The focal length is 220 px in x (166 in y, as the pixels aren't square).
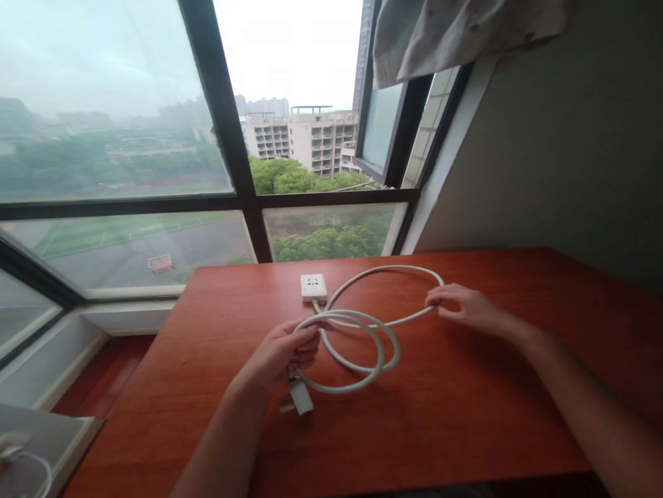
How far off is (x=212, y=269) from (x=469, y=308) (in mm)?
561

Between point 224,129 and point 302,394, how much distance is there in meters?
0.68

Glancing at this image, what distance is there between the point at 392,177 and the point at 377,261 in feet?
1.16

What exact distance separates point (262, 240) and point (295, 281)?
289 mm

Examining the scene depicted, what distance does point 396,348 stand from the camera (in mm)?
328

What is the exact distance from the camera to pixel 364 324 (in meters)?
0.33

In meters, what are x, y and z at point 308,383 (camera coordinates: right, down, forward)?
(-0.034, 0.248, 0.309)

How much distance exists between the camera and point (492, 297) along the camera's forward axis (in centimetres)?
51.2

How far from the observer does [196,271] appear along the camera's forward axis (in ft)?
1.76

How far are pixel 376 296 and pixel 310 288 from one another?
0.15 metres

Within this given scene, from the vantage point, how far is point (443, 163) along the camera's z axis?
0.60m

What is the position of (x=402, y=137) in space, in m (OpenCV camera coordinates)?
(0.190, -0.405, 0.622)

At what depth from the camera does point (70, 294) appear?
2.720 ft

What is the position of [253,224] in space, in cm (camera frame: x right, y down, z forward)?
(-25.9, -10.8, 68.9)

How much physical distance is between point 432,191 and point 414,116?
25.6cm

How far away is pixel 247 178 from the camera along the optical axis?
56.7cm

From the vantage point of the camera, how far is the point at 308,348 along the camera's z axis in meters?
0.30

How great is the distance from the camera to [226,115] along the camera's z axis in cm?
45.6
